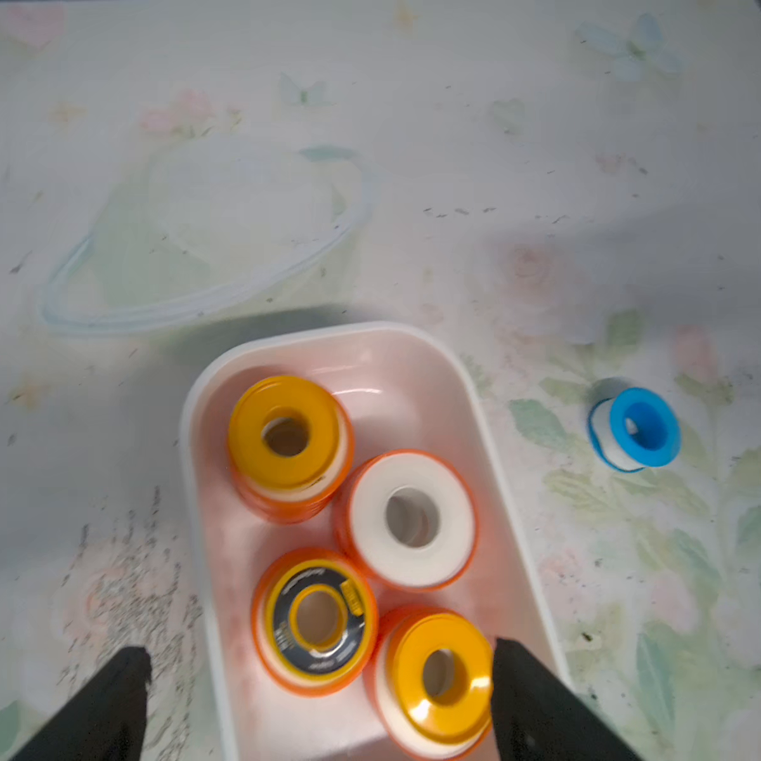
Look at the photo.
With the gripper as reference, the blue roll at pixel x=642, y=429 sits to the right.
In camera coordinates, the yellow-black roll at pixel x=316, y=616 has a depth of 0.233 meters.
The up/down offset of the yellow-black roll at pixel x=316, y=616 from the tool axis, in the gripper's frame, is 0.114 meters down.
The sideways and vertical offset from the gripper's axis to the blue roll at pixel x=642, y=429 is 0.239 meters right and 0.068 meters down.
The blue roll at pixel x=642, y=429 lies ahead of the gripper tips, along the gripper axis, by 0.210 meters.
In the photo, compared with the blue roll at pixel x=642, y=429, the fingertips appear lower.
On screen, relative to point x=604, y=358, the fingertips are lower.
